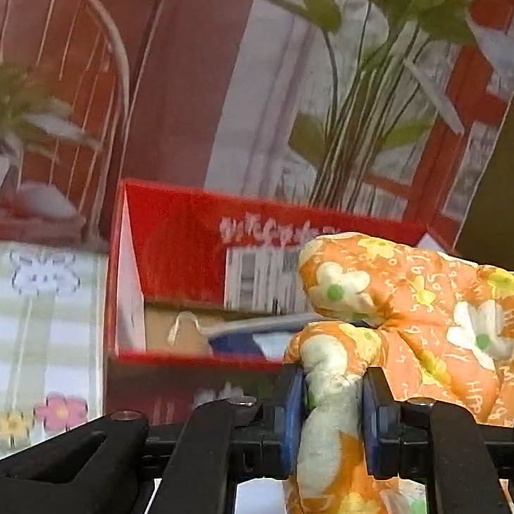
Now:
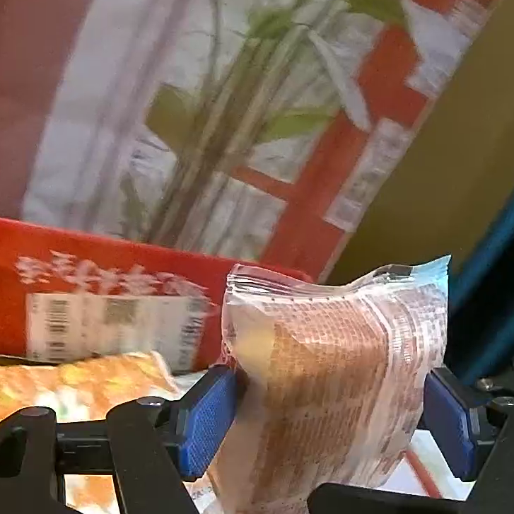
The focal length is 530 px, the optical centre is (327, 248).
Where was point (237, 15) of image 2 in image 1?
[348, 54]
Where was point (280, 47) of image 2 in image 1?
[383, 74]
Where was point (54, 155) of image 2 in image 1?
[219, 177]
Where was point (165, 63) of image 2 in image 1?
[299, 97]
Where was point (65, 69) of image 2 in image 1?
[223, 108]
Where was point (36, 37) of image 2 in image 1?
[197, 85]
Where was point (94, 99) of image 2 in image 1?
[247, 129]
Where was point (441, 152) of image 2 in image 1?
out of view
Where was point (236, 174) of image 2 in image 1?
[365, 180]
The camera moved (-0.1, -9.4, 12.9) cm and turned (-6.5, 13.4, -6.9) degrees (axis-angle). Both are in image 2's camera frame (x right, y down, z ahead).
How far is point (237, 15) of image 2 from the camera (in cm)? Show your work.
Same point in image 1: (348, 54)
Lens distortion: too large to triangulate
Depth: about 43.9 cm
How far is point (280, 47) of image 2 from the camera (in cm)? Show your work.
Same point in image 1: (383, 74)
Lens distortion: too large to triangulate
Depth: about 47.3 cm
